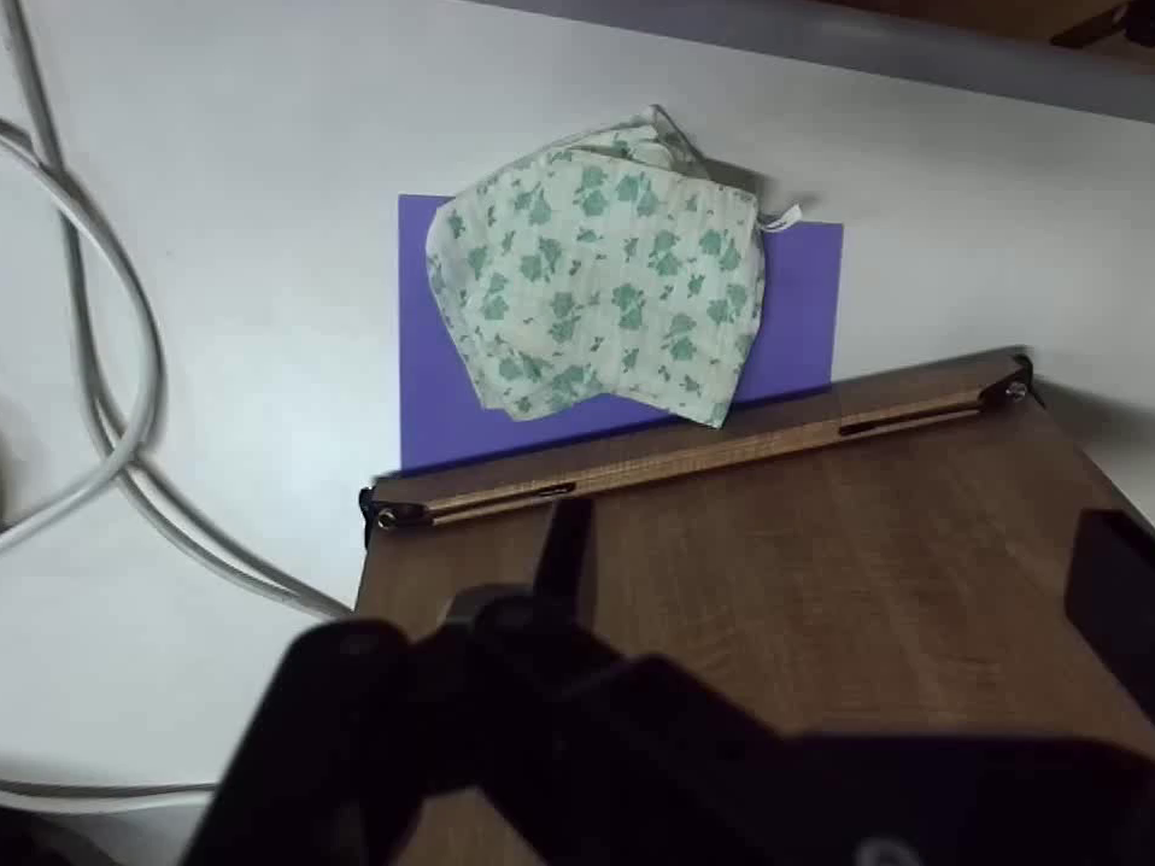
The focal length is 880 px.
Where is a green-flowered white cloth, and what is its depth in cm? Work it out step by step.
Location: (596, 255)
Endpoints: (427, 257), (764, 270)
Span in the image = √((764 - 427)² + (270 - 257)²) = 337 px
Real span ≈ 18.9 cm
Depth = focal length · real span / span in the image = 880 · 18.9 / 337 = 49.4 cm
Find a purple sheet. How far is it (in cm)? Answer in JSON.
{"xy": [451, 429], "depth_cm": 53.2}
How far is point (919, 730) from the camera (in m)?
0.348
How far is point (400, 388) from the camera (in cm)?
52.4
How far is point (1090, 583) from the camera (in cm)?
15.4
